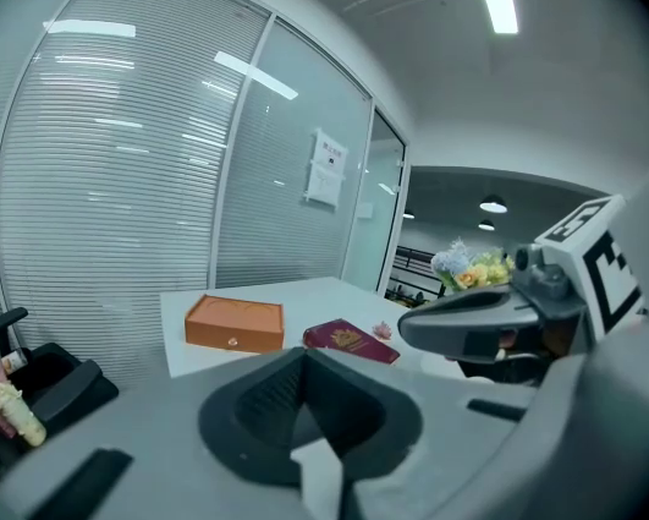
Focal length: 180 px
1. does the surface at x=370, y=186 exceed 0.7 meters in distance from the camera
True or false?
true
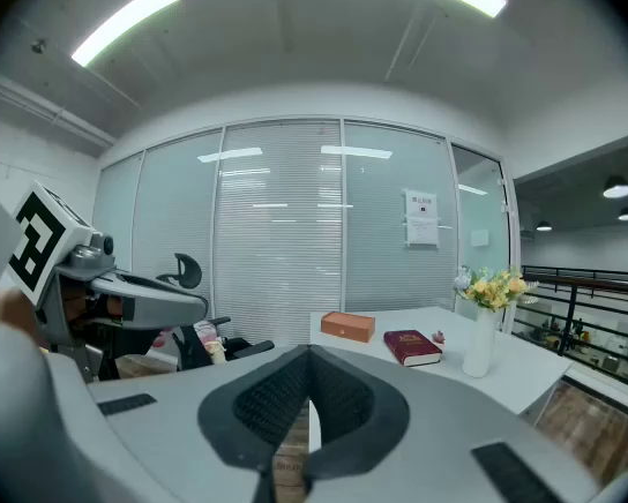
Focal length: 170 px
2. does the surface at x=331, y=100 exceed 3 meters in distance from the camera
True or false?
false
